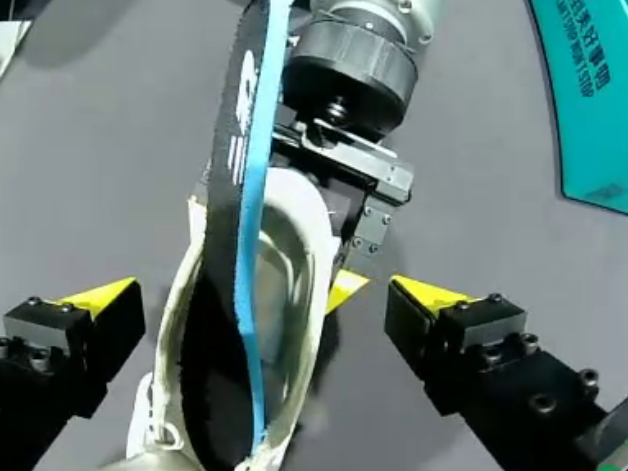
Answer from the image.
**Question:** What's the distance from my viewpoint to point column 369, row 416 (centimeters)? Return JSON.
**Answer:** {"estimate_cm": 24.5}

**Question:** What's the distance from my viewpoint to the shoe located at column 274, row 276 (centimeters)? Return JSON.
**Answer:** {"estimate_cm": 15.6}

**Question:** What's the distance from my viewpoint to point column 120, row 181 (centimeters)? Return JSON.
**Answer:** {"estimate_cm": 24.8}

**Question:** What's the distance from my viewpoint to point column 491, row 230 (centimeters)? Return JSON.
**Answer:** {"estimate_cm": 27.2}

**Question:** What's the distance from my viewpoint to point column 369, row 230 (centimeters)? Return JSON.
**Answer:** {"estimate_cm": 22.1}

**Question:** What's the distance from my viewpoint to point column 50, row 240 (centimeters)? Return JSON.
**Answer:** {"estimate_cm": 23.5}

